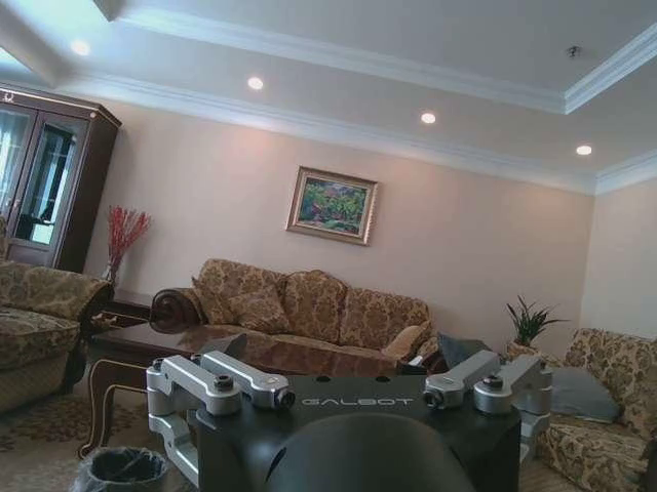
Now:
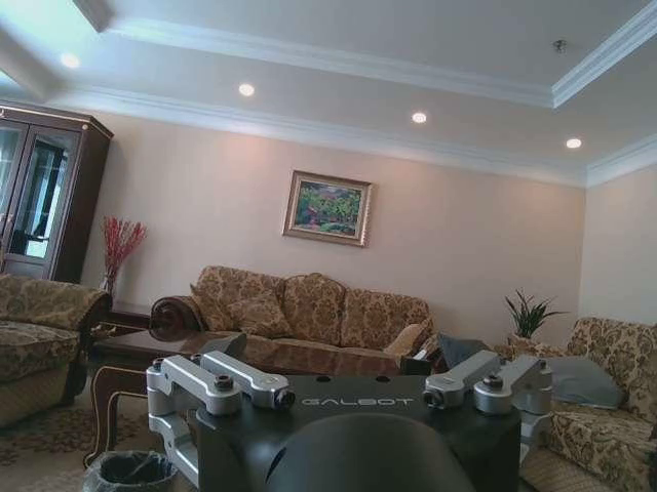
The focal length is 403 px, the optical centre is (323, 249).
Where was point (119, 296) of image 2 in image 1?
[121, 285]
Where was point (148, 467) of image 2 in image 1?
[139, 465]
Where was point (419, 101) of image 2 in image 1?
[428, 102]
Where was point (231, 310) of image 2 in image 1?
[231, 304]
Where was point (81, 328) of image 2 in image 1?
[81, 318]
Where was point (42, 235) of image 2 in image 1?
[48, 219]
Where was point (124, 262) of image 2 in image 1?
[128, 252]
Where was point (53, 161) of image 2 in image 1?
[61, 148]
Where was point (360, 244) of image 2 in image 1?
[363, 243]
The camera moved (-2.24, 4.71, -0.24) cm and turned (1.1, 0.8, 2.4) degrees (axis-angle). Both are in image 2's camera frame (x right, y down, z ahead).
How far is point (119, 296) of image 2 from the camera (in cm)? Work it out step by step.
Same point in image 1: (121, 285)
Lens distortion: small
With the camera's turn undone = (121, 285) rotated by (-1.1, -0.8, -2.4) degrees = (115, 302)
Disparity in y = 302 - 296 = 6 px, too small to triangulate
Depth by eye ≈ 366.3 cm
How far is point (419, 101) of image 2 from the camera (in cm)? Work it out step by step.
Same point in image 1: (428, 102)
Lens distortion: small
With the camera's turn undone = (428, 102) rotated by (-1.1, -0.8, -2.4) degrees = (415, 107)
Disparity in y = 107 - 101 = 6 px, too small to triangulate
Depth by eye ≈ 331.8 cm
